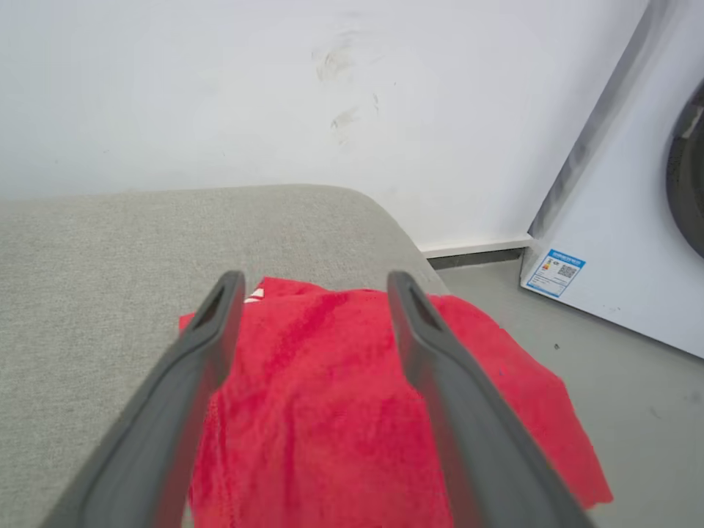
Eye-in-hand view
A string stretched from the garment at x=318, y=396 to the spot at x=604, y=30 would measure 31 inches.
The camera's distance to the spot at x=699, y=89 comes out to 23 inches.
The distance from the camera to the spot at x=211, y=169 minus the distance to the garment at x=318, y=396 comes out to 14 inches.
The camera sees the spot at x=364, y=79 at a depth of 22 inches.
The image puts the washer at x=620, y=220 at a depth of 28 inches.
The direct distance between the washer at x=620, y=220 and the spot at x=364, y=79 works out to 22 inches.
The estimated depth of the spot at x=268, y=394 from the camera is 7 inches.
